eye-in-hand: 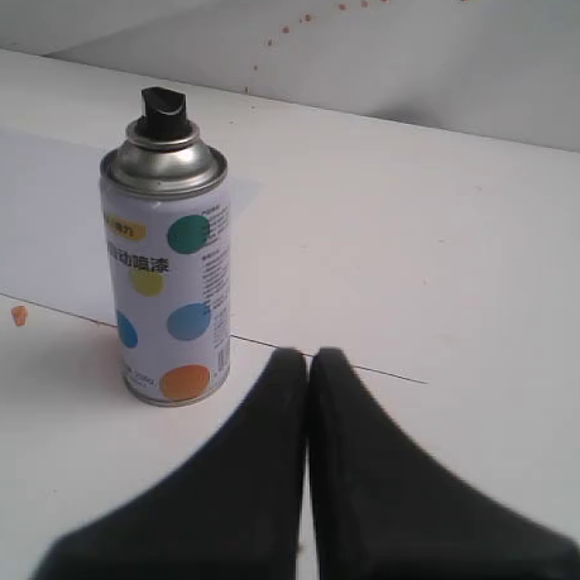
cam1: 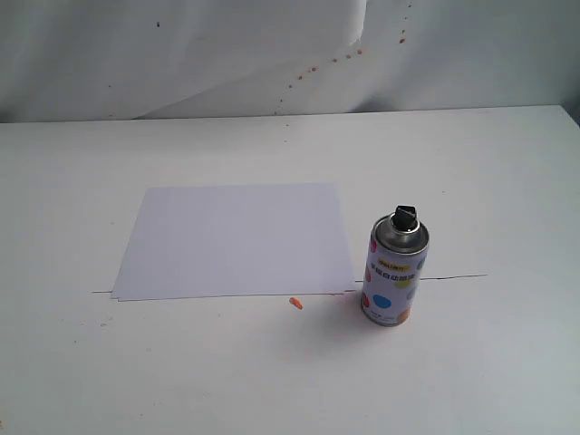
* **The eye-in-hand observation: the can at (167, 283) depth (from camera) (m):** 0.294
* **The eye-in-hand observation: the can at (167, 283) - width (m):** 0.058
